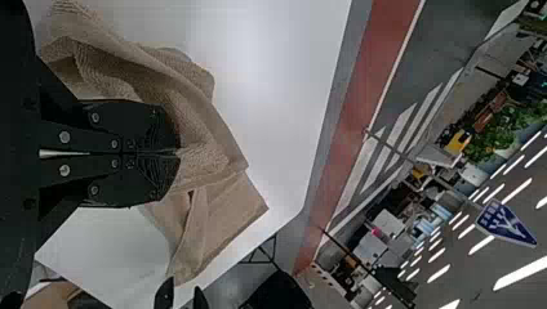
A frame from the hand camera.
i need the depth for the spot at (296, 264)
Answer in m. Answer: 5.800 m.
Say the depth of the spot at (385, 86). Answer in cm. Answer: 317.8 cm.
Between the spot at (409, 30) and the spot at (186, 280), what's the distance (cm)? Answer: 298.5 cm.
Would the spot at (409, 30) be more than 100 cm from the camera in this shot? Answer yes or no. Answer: Yes.
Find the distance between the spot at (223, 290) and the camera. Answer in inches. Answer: 146.3 in.
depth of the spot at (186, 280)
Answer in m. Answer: 0.693 m.
